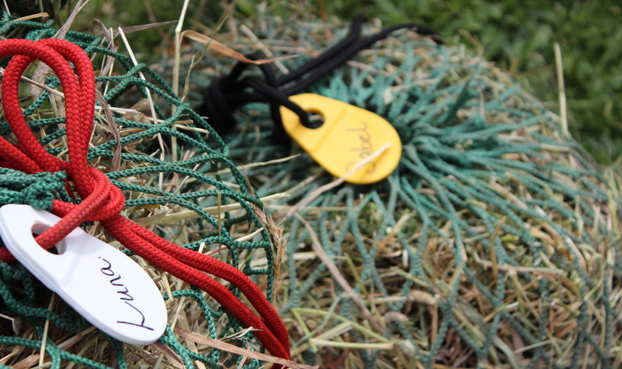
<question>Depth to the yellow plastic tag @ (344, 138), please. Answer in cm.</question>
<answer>Roughly 38.5 cm</answer>
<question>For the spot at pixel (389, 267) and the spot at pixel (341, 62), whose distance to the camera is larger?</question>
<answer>The spot at pixel (341, 62)</answer>
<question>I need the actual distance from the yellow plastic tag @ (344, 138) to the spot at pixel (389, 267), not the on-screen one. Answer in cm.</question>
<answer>Roughly 8.6 cm</answer>
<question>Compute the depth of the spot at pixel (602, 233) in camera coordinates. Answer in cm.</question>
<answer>Roughly 38.1 cm</answer>
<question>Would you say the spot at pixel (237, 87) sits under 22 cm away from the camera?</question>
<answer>No</answer>
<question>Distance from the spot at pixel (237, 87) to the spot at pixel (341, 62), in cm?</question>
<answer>Roughly 7.6 cm</answer>
